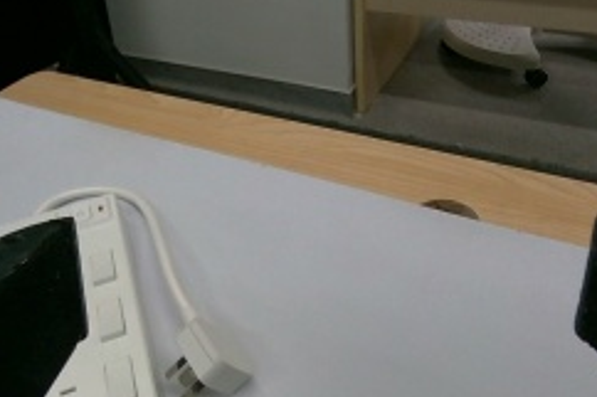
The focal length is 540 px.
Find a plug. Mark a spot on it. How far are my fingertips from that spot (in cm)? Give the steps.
Where the fingertips would meet: at (325, 230), depth ≈ 11.2 cm
Plug: at (213, 366), depth ≈ 26.5 cm
Forward = object depth − fingertip depth = 26.5 − 11.2 = 15.3 cm
Right of the fingertips ≈ -4.3 cm
Down from the fingertips ≈ 7.6 cm
Straight-line distance = √(forward² + right² + down²) = √(15.3² + (-4.3)² + 7.6²) = 17.6 cm
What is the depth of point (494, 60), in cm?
166.1
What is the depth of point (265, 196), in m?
0.414
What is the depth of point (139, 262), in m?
0.371
